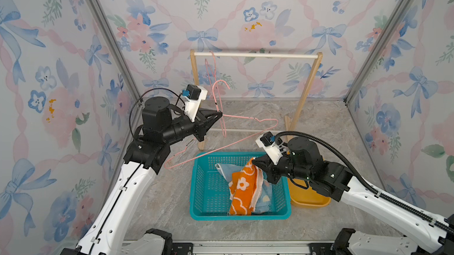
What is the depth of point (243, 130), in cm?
110.6
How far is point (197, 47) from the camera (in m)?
1.03
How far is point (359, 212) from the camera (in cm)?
85.7
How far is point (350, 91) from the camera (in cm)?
121.5
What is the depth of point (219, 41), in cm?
100.1
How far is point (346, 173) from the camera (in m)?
0.53
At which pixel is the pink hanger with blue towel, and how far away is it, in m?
(210, 74), 1.143 m
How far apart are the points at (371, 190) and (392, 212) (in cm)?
5.2
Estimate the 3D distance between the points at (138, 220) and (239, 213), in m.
0.39
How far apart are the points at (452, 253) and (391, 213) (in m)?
0.10
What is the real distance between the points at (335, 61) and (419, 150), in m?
0.52
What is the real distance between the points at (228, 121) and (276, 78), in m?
0.34
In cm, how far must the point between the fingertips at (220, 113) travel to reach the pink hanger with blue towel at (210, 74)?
53.8
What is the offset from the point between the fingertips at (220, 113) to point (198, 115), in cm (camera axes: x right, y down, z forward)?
-5.7, 0.7, -7.1
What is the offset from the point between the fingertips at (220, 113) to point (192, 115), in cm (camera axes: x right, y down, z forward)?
-6.9, 0.7, -8.5
